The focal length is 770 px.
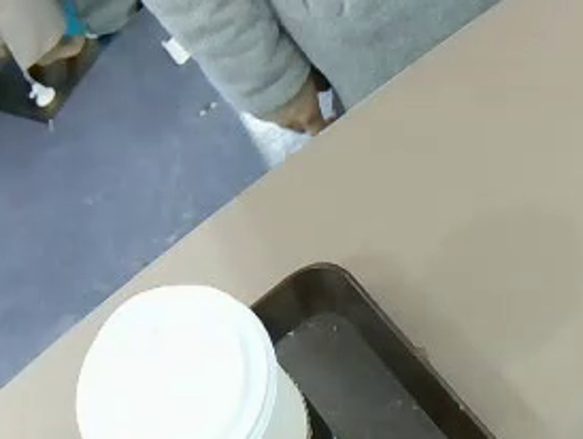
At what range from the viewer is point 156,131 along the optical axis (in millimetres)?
1858

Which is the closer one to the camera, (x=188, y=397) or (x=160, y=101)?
(x=188, y=397)

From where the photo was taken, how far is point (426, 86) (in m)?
0.556

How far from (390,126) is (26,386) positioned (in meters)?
0.330

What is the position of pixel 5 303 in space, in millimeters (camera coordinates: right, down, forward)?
(-696, 190, 1773)

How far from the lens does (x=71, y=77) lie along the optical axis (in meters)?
2.064

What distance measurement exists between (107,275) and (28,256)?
10.32 inches

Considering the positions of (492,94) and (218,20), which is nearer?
(492,94)

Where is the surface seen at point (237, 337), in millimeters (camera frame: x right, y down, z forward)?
(-22, 45, 297)

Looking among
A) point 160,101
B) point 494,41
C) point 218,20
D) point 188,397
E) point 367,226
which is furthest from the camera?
point 160,101

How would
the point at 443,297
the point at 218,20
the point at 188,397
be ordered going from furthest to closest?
the point at 218,20 → the point at 443,297 → the point at 188,397

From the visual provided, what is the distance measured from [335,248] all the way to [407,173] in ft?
0.235

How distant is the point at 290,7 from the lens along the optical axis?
61.0 cm

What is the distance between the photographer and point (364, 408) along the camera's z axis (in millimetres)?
451

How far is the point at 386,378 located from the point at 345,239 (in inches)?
4.05

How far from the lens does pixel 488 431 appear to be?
1.303 feet

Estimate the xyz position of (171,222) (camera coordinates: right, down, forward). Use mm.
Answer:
(-268, 5, 1702)

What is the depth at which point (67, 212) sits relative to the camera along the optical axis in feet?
6.034

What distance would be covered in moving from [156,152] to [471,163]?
139.2cm

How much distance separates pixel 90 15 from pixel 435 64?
171.9cm

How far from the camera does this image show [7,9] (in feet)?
6.137

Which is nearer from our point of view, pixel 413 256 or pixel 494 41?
pixel 413 256

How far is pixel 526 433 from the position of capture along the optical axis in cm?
41.0
